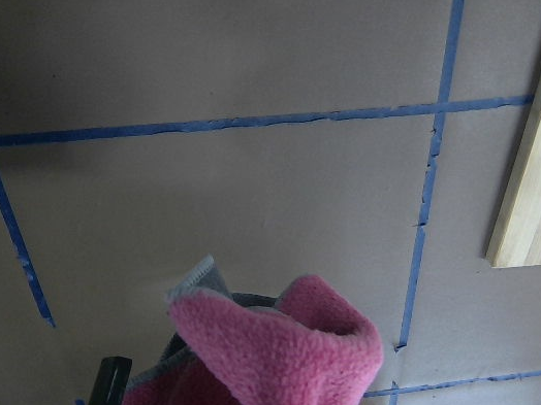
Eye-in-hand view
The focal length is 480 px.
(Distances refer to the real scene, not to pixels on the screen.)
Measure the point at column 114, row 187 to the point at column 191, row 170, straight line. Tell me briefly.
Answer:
About 2.8 in.
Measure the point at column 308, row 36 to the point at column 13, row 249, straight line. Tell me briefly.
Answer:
About 13.0 in.
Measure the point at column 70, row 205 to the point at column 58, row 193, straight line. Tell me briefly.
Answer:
About 0.6 in.
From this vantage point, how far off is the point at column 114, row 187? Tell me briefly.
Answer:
16.8 in.
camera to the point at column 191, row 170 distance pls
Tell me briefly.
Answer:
I'd say 16.9 in.
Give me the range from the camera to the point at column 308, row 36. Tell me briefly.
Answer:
Roughly 15.1 in.
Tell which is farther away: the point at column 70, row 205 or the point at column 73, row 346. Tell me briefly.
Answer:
The point at column 73, row 346 is further away.
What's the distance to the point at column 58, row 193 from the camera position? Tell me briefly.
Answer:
Approximately 16.6 in.
